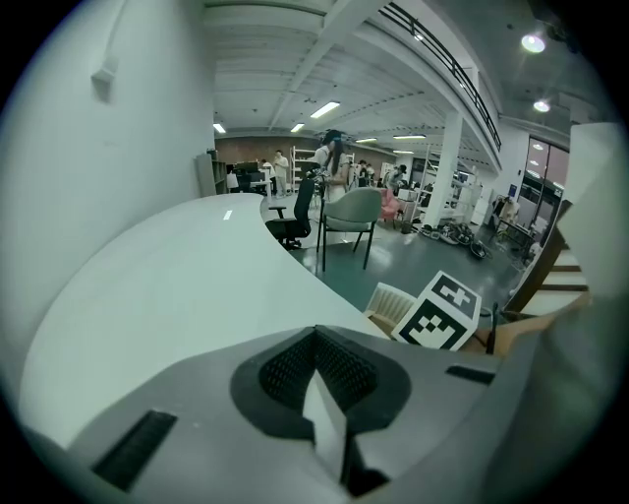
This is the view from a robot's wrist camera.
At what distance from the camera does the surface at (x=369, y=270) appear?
59.1 in.
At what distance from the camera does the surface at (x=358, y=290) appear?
48.5 in.
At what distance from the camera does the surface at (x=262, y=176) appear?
142.9 in.
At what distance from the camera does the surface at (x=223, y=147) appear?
167.1 in.
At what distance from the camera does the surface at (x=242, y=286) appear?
7.1 in.
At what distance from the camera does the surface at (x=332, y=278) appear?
53.3 in.
